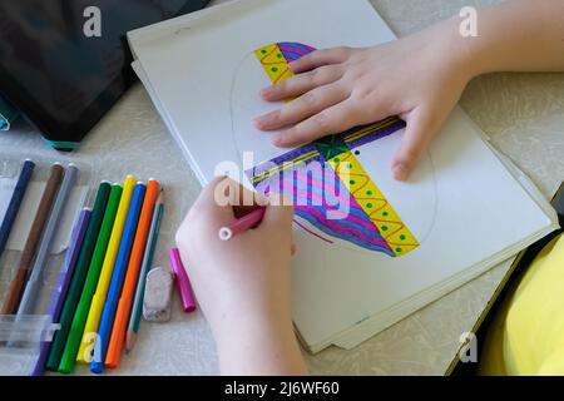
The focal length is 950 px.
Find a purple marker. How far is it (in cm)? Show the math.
Position in the image: (64, 282)
Endpoints: (36, 375), (85, 208)
Apparent size = √((85 − 36)² + (375 − 208)²) = 174 px
Physical size ≈ 12.7 cm
Distance = focal length × physical size / apparent size = 950 × 12.7 / 174 = 69.3 cm
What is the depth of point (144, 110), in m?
0.804
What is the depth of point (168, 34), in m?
0.830
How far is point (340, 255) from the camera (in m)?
0.722
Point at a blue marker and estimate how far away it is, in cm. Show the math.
Position in the image: (118, 281)
Endpoints: (95, 371), (141, 183)
Apparent size = √((141 − 95)² + (371 − 183)²) = 194 px
Physical size ≈ 14.0 cm
Distance = focal length × physical size / apparent size = 950 × 14.0 / 194 = 68.6 cm
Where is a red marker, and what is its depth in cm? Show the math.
Position in the image: (242, 224)
Endpoints: (219, 238), (265, 211)
Apparent size = √((265 − 219)² + (238 − 211)²) = 53 px
Physical size ≈ 3.9 cm
Distance = focal length × physical size / apparent size = 950 × 3.9 / 53 = 69.9 cm
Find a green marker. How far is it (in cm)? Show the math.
Position in the image: (79, 277)
Endpoints: (49, 370), (107, 182)
Apparent size = √((107 − 49)² + (370 − 182)²) = 197 px
Physical size ≈ 14.4 cm
Distance = focal length × physical size / apparent size = 950 × 14.4 / 197 = 69.4 cm
